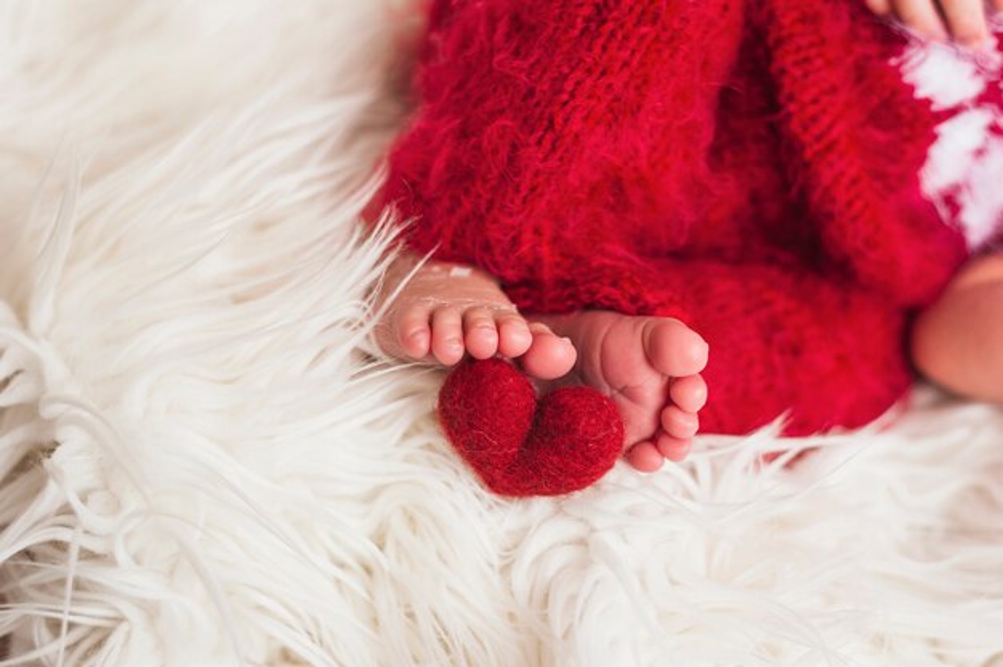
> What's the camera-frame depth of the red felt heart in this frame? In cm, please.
roughly 33.8 cm
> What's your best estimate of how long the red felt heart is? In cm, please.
roughly 4.5 cm
